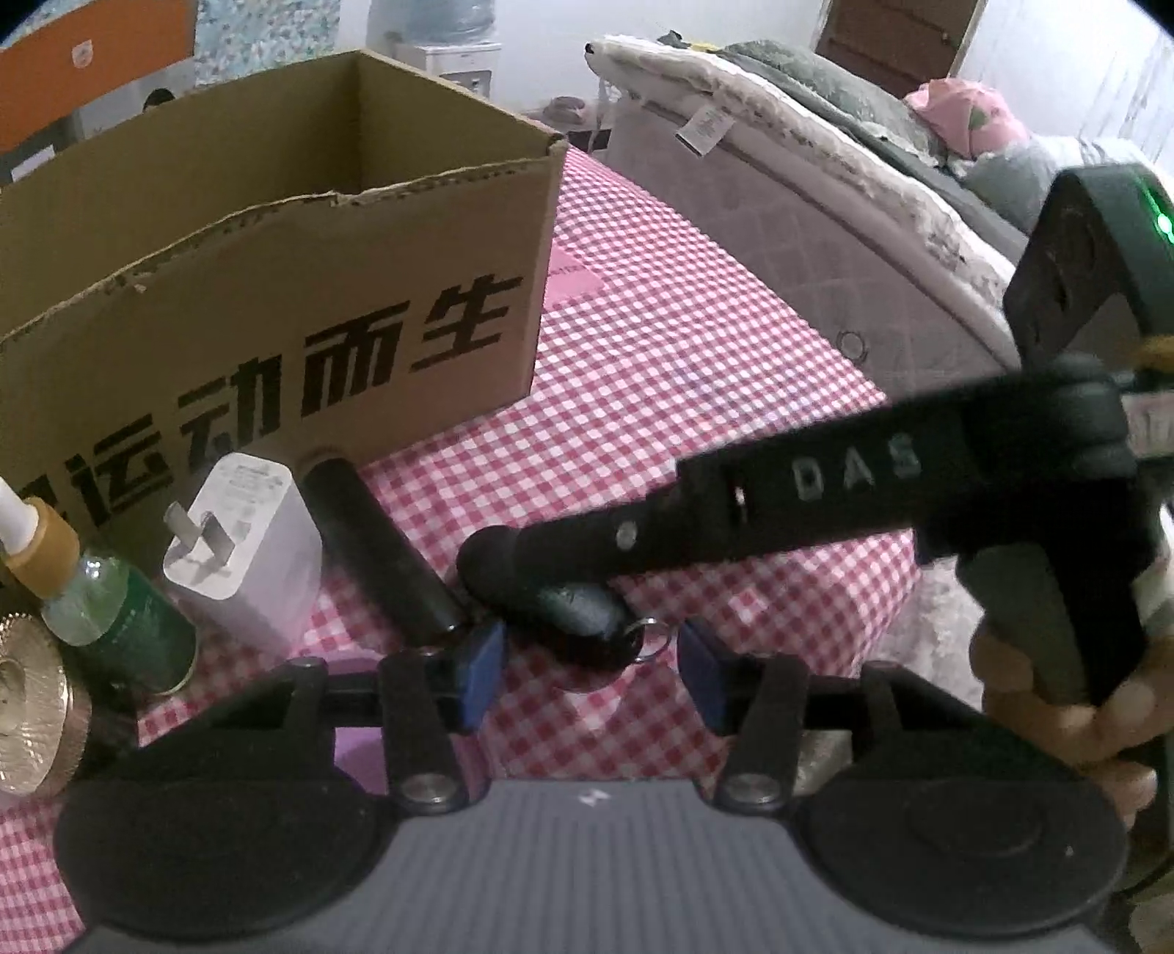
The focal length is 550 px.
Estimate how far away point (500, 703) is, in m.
0.156
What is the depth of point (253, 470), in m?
0.132
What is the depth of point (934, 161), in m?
0.703
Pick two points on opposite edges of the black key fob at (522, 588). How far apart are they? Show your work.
Actual size ≈ 6.3 cm
Edge pixels: (459, 552), (639, 656)
Apparent size = sqrt((639 - 459)^2 + (656 - 552)^2) = 208 px
